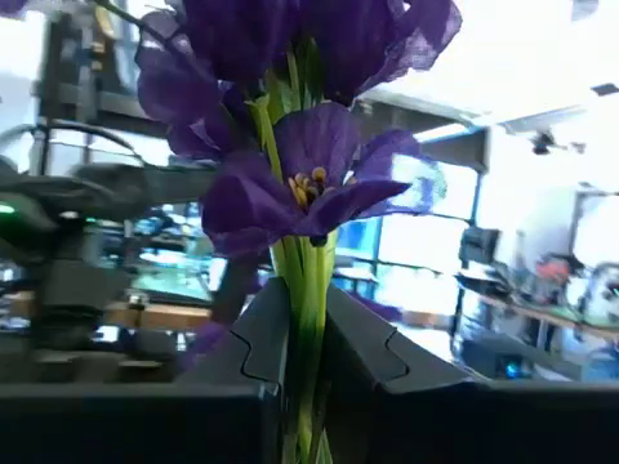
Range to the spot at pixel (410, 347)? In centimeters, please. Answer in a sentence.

The photo places the spot at pixel (410, 347) at a depth of 7.1 centimetres.

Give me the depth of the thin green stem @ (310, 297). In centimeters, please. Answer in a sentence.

The thin green stem @ (310, 297) lies at roughly 9.1 centimetres from the camera.

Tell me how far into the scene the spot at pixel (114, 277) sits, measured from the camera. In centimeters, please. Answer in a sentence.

Relative to the camera, the spot at pixel (114, 277) sits at a depth of 33.2 centimetres.

